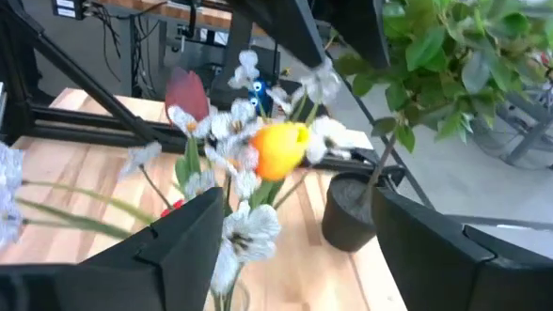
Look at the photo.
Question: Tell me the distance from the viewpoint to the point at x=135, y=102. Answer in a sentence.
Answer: From where the picture was taken, the point at x=135, y=102 is about 71.1 centimeters away.

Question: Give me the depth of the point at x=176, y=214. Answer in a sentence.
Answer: The point at x=176, y=214 has a depth from the camera of 8.1 centimeters.

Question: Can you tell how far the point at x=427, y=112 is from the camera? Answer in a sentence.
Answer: Along the camera's viewing axis, the point at x=427, y=112 is 30.4 centimeters out.

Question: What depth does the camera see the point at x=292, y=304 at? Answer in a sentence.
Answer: The range from the camera to the point at x=292, y=304 is 43.3 centimeters.

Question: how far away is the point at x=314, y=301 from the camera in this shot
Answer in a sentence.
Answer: Measured from the camera, the point at x=314, y=301 is 44.4 centimeters away.

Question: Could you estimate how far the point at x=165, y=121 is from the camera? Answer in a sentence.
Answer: The camera is separated from the point at x=165, y=121 by 67.7 centimeters.

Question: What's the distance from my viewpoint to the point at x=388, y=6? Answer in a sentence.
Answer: The range from the camera to the point at x=388, y=6 is 27.3 centimeters.

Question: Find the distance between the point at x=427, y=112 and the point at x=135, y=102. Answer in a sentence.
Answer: The point at x=427, y=112 and the point at x=135, y=102 sit about 63.3 centimeters from each other.

